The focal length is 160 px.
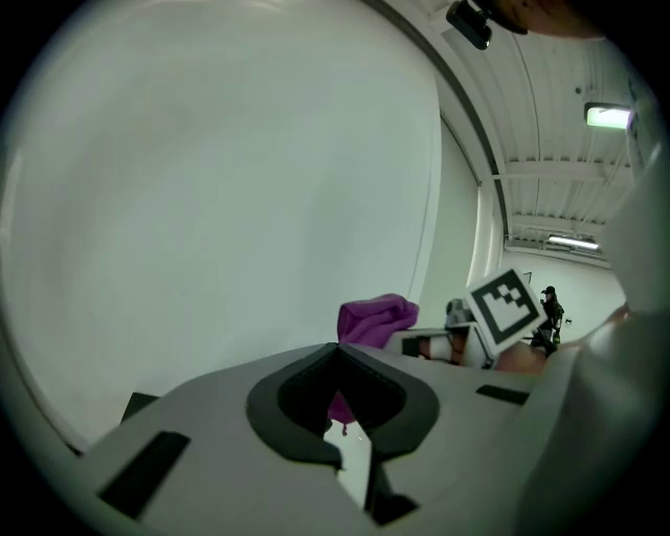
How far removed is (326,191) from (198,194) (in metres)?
0.245

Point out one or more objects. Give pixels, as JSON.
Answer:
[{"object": "cloth", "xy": [377, 317]}]

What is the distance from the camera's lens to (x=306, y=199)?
302mm

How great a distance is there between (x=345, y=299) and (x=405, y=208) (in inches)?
13.64

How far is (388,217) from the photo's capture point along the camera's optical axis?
1.419 feet

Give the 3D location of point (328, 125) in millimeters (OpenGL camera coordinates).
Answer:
(-17, 333, -294)

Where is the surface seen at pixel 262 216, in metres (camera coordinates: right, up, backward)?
(-0.133, 0.094, -0.265)

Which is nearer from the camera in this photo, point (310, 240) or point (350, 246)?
point (310, 240)

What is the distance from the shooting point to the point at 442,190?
988 mm

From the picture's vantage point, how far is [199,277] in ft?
0.729

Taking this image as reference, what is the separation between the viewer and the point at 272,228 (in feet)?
0.912

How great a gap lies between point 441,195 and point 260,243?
1.264 meters

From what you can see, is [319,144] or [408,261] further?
[408,261]

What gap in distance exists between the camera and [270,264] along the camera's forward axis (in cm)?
28.6

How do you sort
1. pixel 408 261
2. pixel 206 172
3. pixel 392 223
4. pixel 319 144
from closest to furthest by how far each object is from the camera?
pixel 206 172, pixel 319 144, pixel 392 223, pixel 408 261

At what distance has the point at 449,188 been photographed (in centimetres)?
106.4

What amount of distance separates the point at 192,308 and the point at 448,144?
1943mm

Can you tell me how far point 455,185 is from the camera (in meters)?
1.146
